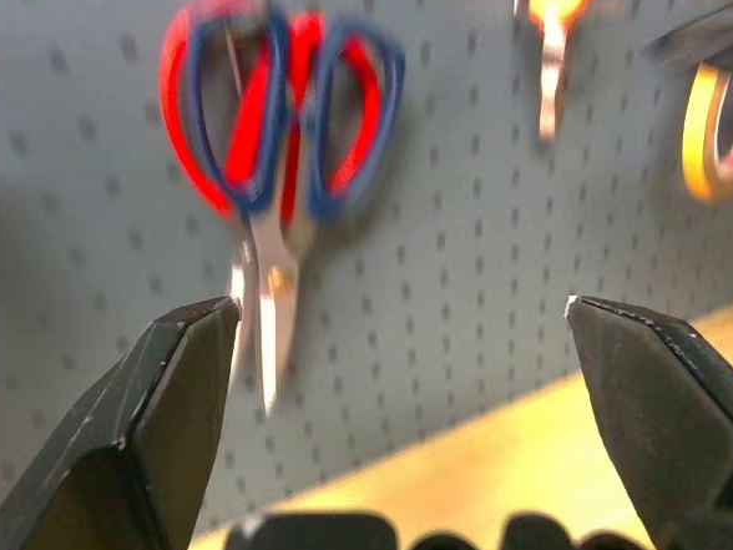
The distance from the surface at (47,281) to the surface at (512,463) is 27 cm.
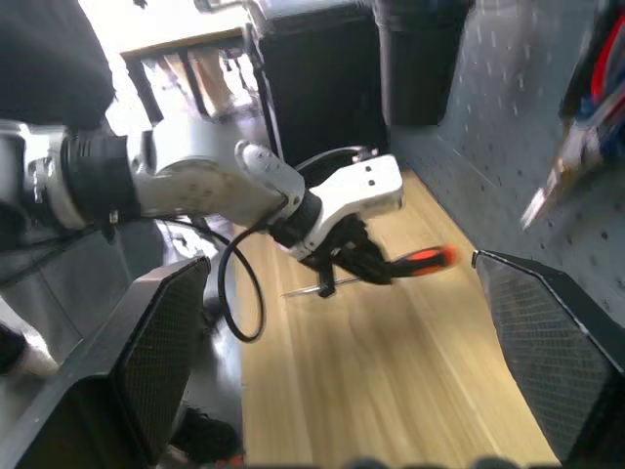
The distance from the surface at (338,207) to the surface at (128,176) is 16 cm.
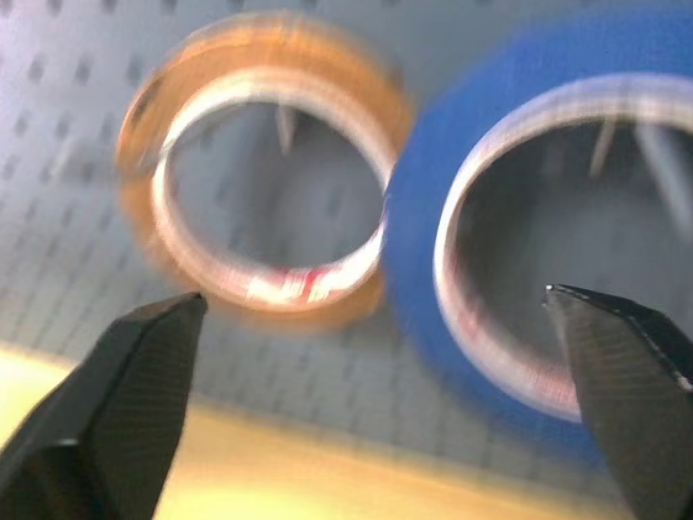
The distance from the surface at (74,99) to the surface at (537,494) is 28 cm.
